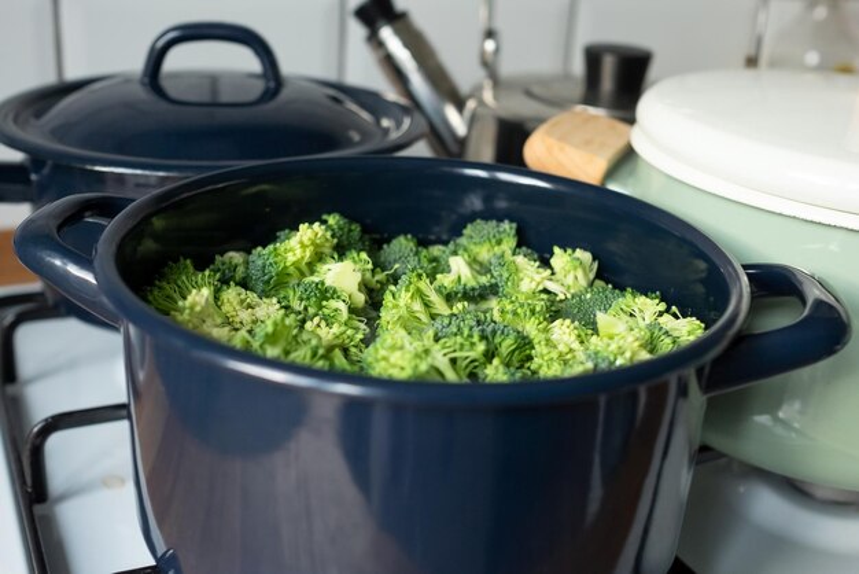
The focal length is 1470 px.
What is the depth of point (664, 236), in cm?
64.8
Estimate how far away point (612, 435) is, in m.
0.535
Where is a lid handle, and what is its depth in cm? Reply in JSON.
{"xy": [210, 35], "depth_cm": 77.1}
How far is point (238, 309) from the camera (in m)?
0.624
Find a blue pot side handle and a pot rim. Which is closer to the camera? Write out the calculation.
Blue pot side handle: at (785, 339), depth ≈ 57.6 cm
Pot rim: at (401, 387), depth ≈ 50.0 cm
Comparison: 50.0 < 57.6
Answer: pot rim
